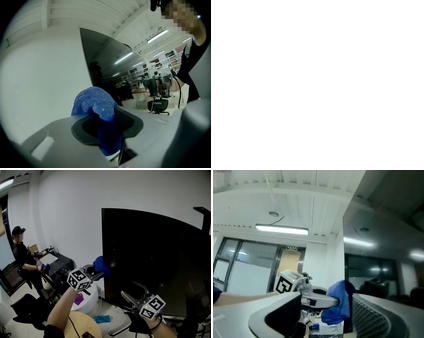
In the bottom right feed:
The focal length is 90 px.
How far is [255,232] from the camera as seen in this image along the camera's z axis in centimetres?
274.2

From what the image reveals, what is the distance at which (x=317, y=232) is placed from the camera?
2686 mm

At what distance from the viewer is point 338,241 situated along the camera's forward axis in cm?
236.2

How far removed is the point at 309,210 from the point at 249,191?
1242 mm

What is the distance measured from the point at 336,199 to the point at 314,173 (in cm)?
53.9

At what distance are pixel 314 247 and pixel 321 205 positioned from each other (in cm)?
130.9

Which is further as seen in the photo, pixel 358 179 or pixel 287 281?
pixel 358 179

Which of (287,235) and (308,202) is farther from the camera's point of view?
(287,235)

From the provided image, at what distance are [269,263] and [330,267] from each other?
191.3 cm

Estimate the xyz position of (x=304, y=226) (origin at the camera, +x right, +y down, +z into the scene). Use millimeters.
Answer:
(-375, -744, 2474)

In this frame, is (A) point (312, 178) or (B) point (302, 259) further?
(B) point (302, 259)

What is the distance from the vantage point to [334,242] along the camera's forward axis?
2.62m

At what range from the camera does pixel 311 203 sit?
5.735ft

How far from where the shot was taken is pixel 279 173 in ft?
3.79

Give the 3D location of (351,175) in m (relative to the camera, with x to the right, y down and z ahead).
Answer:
(0.475, -1.193, 1.095)

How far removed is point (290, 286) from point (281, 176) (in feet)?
5.74

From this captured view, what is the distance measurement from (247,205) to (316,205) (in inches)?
66.81

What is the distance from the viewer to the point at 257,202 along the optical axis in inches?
68.44

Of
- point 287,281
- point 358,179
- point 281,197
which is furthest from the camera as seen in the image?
point 281,197

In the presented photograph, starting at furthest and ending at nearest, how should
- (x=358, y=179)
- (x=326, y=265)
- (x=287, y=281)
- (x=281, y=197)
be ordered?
(x=326, y=265) → (x=281, y=197) → (x=358, y=179) → (x=287, y=281)

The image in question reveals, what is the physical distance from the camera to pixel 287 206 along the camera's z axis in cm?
186.9

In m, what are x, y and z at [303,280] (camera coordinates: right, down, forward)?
(-0.050, 0.084, 0.296)

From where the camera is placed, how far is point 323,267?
2588mm
